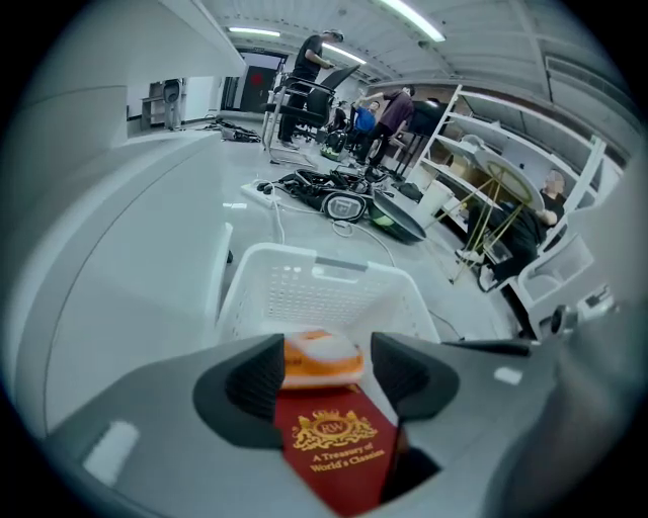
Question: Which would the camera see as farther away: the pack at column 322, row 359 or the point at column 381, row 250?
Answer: the point at column 381, row 250

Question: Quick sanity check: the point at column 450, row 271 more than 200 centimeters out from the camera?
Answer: no

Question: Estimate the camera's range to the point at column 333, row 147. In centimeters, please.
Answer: 170.5 centimeters

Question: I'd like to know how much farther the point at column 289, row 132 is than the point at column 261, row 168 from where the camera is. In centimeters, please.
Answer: 62.8 centimeters

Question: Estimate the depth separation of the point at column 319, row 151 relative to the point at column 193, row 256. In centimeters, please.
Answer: 191.7 centimeters

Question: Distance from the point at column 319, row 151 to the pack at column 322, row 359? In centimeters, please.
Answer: 263.2 centimeters

